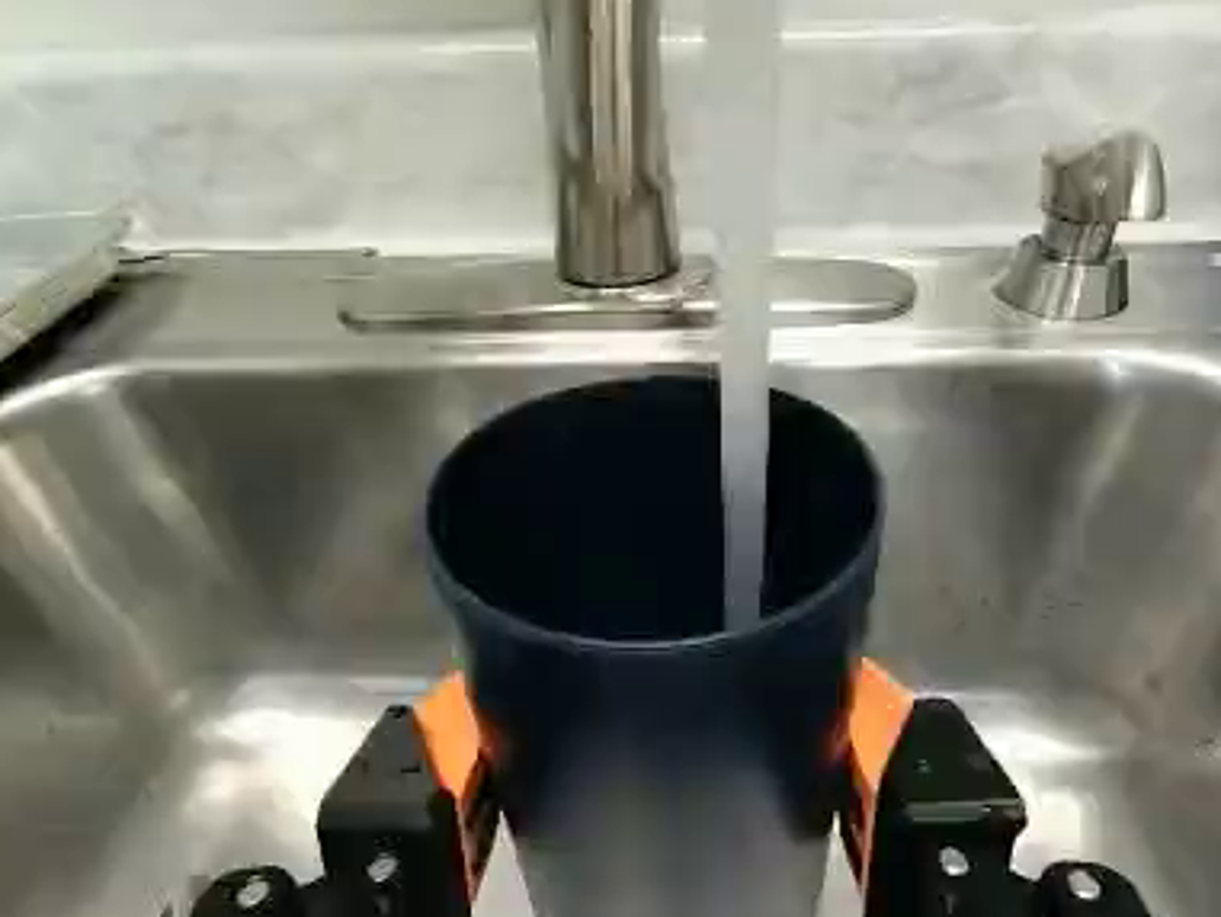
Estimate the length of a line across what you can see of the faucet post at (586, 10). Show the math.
Actual span ≈ 4.1 cm
Edges: (541, 15), (659, 3)
Apparent span = sqrt((659 - 541)^2 + (15 - 3)^2) = 119 px
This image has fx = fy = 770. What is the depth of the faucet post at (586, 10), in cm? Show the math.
Depth = focal length * actual span / apparent span = 770 * 4.1 / 119 = 26.5 cm
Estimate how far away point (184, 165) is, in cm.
40.2
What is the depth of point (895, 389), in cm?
32.0
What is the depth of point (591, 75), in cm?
26.3
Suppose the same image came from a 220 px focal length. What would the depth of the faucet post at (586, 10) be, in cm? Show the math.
Depth = focal length * actual span / apparent span = 220 * 4.1 / 119 = 7.6 cm
